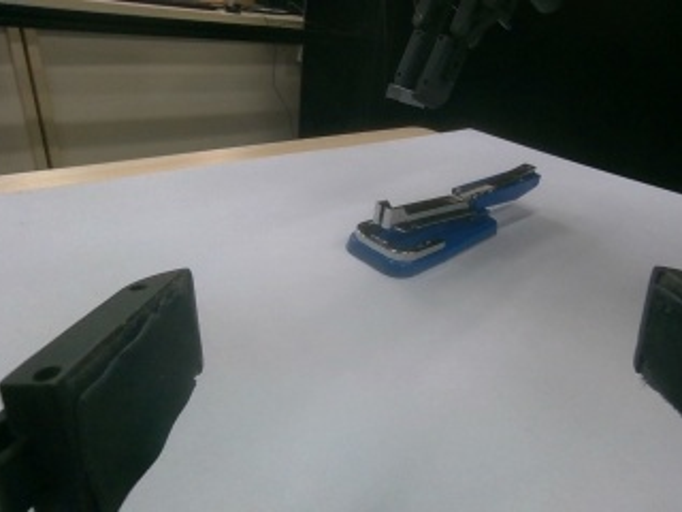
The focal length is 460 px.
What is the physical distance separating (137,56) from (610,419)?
160.6 centimetres

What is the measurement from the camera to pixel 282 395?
20.7 cm

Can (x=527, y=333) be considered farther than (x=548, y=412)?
Yes

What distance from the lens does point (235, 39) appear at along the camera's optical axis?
1442mm

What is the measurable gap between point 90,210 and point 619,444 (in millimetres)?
358

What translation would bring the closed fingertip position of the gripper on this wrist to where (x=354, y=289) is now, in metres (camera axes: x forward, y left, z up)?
(0.175, 0.008, -0.013)

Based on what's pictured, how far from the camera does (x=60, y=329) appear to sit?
23.5cm

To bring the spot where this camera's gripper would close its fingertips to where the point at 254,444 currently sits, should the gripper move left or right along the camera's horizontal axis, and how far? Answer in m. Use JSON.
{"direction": "left", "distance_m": 0.050}

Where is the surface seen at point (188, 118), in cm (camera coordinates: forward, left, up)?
(162.8, 52.4, 47.5)

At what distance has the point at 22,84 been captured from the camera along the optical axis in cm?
132.2

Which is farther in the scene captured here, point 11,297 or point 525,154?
point 525,154

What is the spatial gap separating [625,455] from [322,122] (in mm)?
1554

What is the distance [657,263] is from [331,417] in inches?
12.61

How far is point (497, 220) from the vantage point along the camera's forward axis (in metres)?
0.407

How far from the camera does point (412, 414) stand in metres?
0.203

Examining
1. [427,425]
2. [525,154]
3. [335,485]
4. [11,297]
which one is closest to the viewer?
[335,485]

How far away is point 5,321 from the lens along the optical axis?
0.771 feet

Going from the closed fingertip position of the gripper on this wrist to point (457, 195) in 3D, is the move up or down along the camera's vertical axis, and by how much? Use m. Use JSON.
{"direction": "up", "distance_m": 0.056}

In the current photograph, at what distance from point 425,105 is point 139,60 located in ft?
4.736

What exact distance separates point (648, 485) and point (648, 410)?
0.049 m

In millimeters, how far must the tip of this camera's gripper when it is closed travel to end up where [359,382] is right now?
118

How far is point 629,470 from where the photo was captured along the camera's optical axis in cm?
18.6

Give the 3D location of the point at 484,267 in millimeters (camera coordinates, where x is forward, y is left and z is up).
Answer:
(330, -105, -8)

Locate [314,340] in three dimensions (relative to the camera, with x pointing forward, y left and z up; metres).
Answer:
(0.242, 0.014, -0.044)

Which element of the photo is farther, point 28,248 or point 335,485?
point 28,248

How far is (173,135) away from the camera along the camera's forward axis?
162.5 centimetres

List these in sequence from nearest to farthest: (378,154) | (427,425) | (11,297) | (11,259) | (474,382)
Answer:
(427,425) < (474,382) < (11,297) < (11,259) < (378,154)
